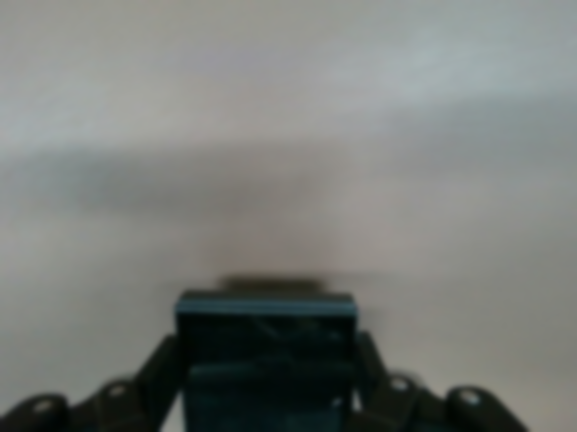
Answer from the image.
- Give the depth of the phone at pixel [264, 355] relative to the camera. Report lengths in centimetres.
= 13.1
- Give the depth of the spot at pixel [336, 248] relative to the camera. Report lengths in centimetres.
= 16.2
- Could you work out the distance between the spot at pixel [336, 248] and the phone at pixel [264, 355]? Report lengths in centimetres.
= 5.8
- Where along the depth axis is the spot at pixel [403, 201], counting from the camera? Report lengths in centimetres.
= 15.7
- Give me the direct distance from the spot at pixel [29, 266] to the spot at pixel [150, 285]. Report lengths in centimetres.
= 5.7
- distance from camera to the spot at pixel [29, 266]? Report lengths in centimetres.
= 16.3
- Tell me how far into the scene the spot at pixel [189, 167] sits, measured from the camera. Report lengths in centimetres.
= 15.3
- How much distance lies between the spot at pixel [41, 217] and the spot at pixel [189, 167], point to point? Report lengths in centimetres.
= 7.3
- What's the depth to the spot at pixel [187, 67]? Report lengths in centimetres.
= 14.3
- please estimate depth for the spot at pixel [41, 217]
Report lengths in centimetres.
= 15.8
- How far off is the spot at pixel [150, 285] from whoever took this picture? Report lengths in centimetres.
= 16.6
